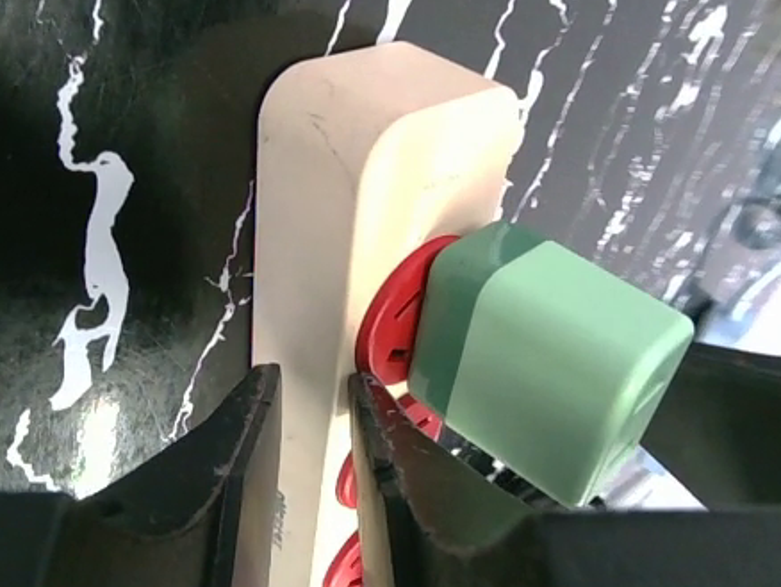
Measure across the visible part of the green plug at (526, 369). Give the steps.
Actual span ≈ 4.4 cm
Edges: (481, 449), (588, 261)
Span in the image = √((588 − 481)² + (449 − 261)²) = 216 px
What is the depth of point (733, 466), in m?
0.161
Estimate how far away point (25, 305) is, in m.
0.118
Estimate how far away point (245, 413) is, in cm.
11.2
